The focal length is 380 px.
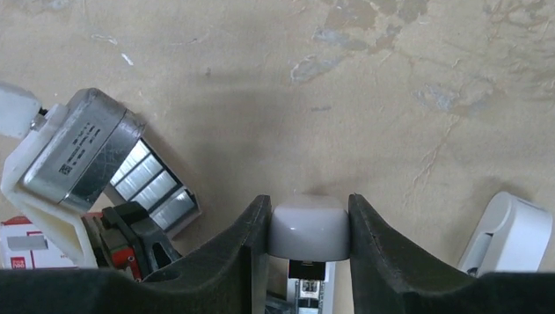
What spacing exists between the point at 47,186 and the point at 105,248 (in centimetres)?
3.6

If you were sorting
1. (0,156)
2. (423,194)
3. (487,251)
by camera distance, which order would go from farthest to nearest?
(0,156) → (423,194) → (487,251)

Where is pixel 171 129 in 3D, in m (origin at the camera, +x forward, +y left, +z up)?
(0.252, 0.067, 0.017)

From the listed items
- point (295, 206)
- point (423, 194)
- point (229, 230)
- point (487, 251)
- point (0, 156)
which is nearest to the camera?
point (229, 230)

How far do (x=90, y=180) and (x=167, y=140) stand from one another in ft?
0.360

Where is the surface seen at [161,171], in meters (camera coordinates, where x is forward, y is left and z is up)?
(0.249, 0.073, -0.009)

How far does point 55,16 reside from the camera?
255mm

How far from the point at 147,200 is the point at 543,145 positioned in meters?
0.248

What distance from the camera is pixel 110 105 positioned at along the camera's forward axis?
0.142 metres

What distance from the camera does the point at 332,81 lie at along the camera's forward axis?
23.0cm

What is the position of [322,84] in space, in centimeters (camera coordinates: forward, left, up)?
(23.2, -2.8, 4.4)

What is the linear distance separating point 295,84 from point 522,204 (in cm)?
14.7

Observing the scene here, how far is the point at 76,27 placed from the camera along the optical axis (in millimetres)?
253

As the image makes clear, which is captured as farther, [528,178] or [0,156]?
[0,156]

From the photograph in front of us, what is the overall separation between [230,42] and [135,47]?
0.200 feet

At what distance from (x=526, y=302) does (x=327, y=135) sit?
0.206m

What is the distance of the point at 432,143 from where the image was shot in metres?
0.225

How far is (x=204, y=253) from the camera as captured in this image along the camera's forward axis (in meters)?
0.091

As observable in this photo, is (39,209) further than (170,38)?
No

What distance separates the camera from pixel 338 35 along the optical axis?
0.743 ft

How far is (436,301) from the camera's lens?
1.69 inches

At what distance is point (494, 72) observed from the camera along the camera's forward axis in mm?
213

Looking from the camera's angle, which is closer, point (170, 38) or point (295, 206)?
point (295, 206)
